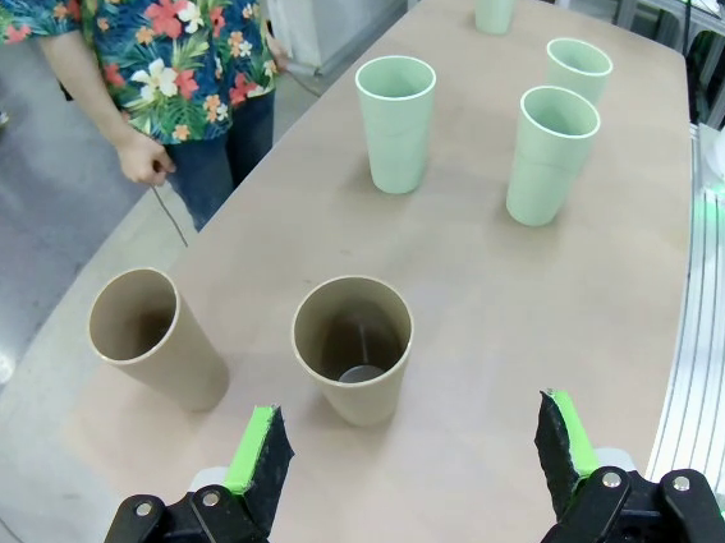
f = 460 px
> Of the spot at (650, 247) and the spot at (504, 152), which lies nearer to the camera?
the spot at (650, 247)
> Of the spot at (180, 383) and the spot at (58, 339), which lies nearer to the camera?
the spot at (180, 383)
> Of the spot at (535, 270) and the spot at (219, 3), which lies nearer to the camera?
the spot at (535, 270)
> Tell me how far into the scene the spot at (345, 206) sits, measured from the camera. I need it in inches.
23.2 inches
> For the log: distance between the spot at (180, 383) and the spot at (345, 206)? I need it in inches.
12.3 inches
